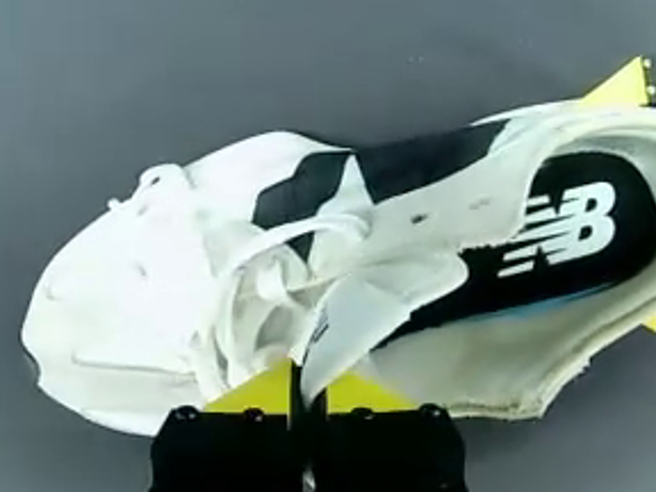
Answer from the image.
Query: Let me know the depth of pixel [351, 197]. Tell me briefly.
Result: The range from the camera to pixel [351, 197] is 141 mm.
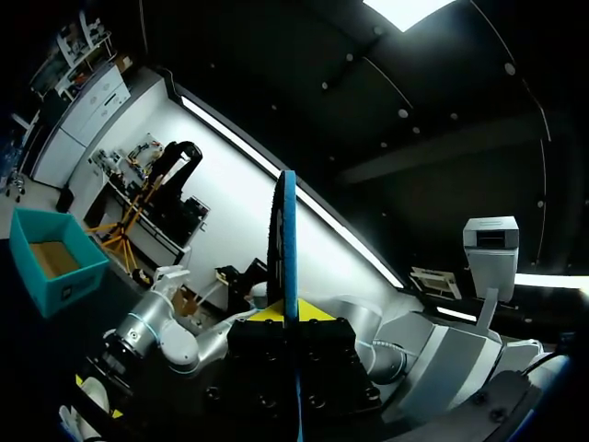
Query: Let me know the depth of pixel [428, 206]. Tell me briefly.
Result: The range from the camera to pixel [428, 206] is 2444 mm.
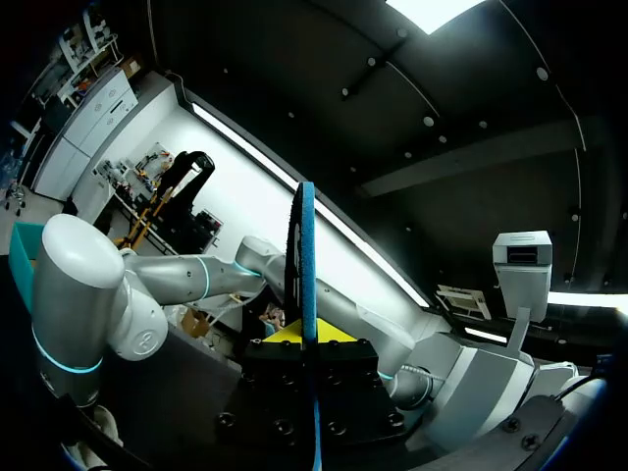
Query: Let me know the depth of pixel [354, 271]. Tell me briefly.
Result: The range from the camera to pixel [354, 271] is 3708 mm.
